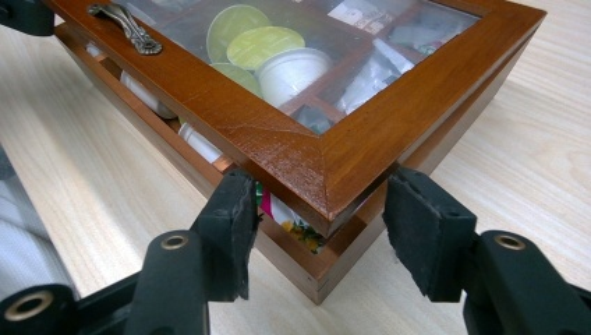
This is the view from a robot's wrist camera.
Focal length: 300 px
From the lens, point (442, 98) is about 11 centimetres away.
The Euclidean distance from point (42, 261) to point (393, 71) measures 28 centimetres.
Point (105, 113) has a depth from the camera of 24 centimetres.
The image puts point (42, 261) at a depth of 22 centimetres.
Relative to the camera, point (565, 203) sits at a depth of 17 centimetres.
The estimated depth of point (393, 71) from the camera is 16 centimetres.
